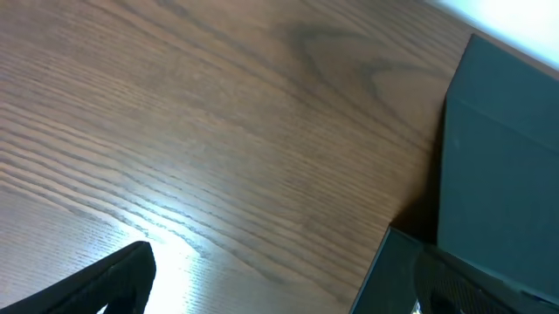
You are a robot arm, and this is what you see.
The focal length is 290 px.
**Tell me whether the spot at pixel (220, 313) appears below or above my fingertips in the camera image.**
below

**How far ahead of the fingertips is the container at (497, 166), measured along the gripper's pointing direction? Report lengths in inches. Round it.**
8 inches

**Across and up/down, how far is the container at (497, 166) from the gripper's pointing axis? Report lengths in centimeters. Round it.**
24 centimeters to the right, then 7 centimeters down

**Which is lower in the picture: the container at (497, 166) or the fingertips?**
the fingertips

